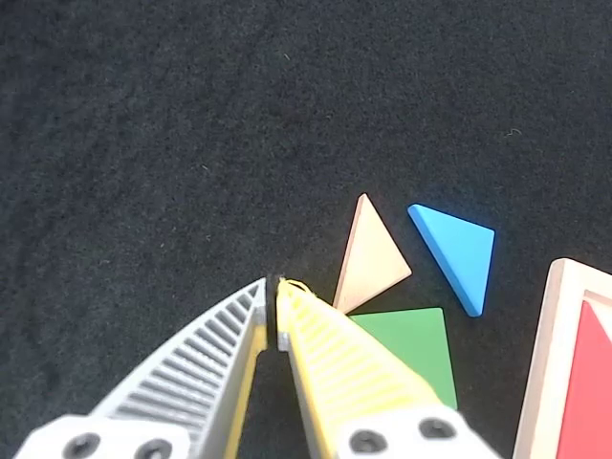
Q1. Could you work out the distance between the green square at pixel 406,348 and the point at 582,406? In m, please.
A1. roughly 0.071 m

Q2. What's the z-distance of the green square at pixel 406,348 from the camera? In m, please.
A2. roughly 0.151 m

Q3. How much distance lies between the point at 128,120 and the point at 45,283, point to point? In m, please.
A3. roughly 0.065 m

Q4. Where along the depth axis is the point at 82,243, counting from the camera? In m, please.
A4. roughly 0.152 m

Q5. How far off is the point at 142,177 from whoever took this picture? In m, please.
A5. roughly 0.160 m

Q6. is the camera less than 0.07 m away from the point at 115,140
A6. no

